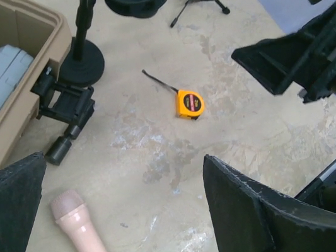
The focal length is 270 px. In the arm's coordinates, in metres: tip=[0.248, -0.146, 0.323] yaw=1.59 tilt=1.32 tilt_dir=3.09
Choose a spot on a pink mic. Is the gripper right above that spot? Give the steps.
Pink mic: pixel (79, 227)
Spot straight below the gripper: (80, 216)
Gap right in the picture ≈ 0.000 m
Gap up in the picture ≈ -0.014 m
Picture right, in the arm's axes = (cos(yaw), sin(yaw)) = (cos(1.59), sin(1.59)) = (-0.019, 1.000)
Picture up, in the arm's axes = (-sin(yaw), cos(yaw)) = (-1.000, -0.019)
Move = gap right × picture right + gap up × picture up = 0.000 × (-0.019, 1.000) + (-0.014) × (-1.000, -0.019) = (0.014, 0.000) m
New position = tip + move = (0.248, -0.146) + (0.014, 0.000) = (0.262, -0.146) m
Distance to move = √(0.014² + 0.000²) = 0.014 m
Lined up (within 0.02 m)? 0.014 < 0.02, so yes
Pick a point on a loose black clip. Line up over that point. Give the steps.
Loose black clip: pixel (60, 148)
Spot straight below the gripper: (80, 216)
Gap right in the picture ≈ -0.039 m
Gap up in the picture ≈ 0.100 m
Picture right, in the arm's axes = (cos(yaw), sin(yaw)) = (cos(1.59), sin(1.59)) = (-0.019, 1.000)
Picture up, in the arm's axes = (-sin(yaw), cos(yaw)) = (-1.000, -0.019)
Move = gap right × picture right + gap up × picture up = -0.039 × (-0.019, 1.000) + 0.100 × (-1.000, -0.019) = (-0.099, -0.041) m
New position = tip + move = (0.248, -0.146) + (-0.099, -0.041) = (0.149, -0.187) m
Distance to move = √((-0.099)² + (-0.041)²) = 0.107 m
Lined up already (within 0.02 m)? 0.107 ≥ 0.02, so no
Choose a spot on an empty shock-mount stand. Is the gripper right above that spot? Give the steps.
Empty shock-mount stand: pixel (85, 57)
Spot straight below the gripper: (80, 216)
Gap right in the picture ≈ -0.015 m
Gap up in the picture ≈ 0.290 m
Picture right, in the arm's axes = (cos(yaw), sin(yaw)) = (cos(1.59), sin(1.59)) = (-0.019, 1.000)
Picture up, in the arm's axes = (-sin(yaw), cos(yaw)) = (-1.000, -0.019)
Move = gap right × picture right + gap up × picture up = -0.015 × (-0.019, 1.000) + 0.290 × (-1.000, -0.019) = (-0.290, -0.021) m
New position = tip + move = (0.248, -0.146) + (-0.290, -0.021) = (-0.042, -0.167) m
Distance to move = √((-0.290)² + (-0.021)²) = 0.291 m
Lined up (within 0.02 m)? 0.291 ≥ 0.02, so no
